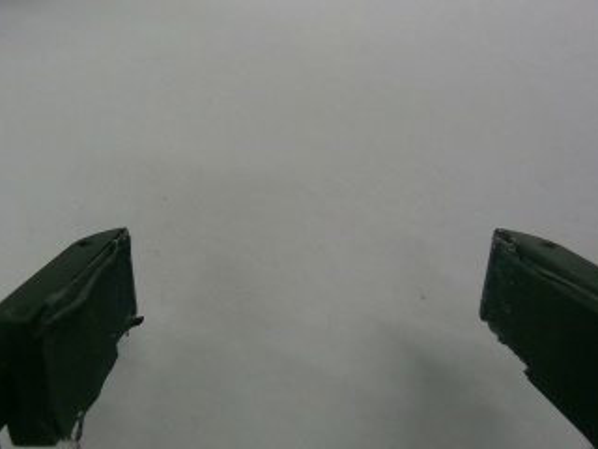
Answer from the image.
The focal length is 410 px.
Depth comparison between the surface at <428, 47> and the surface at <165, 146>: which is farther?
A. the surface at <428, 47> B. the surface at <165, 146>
A
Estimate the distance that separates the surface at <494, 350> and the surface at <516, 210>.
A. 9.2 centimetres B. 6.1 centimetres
B
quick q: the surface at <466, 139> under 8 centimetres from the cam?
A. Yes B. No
B
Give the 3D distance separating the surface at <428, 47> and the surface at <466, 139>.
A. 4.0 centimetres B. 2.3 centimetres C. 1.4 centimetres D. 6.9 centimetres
D
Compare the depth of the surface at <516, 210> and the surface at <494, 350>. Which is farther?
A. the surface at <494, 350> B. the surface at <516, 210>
B
